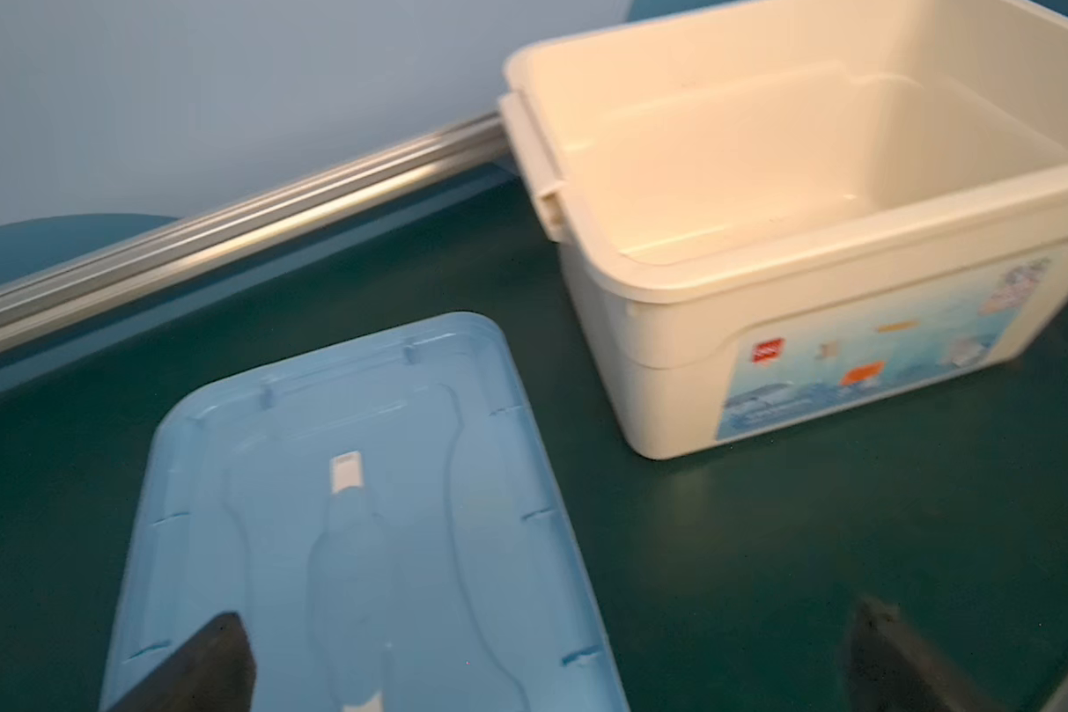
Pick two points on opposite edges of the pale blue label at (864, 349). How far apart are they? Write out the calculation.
True size ~ 16.5 cm
Opposite edges: (729, 387), (1024, 306)
Size in pixels = sqrt((1024 - 729)**2 + (387 - 306)**2) = 306 px
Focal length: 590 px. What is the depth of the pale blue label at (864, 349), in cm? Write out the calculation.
Depth = focal length * true size / size in pixels = 590 * 16.5 / 306 = 31.8 cm
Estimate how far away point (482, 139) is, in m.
0.50
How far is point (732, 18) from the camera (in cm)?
39.4
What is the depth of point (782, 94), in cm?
43.5
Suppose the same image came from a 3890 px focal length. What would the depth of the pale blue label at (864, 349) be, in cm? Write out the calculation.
Depth = focal length * true size / size in pixels = 3890 * 16.5 / 306 = 209.8 cm
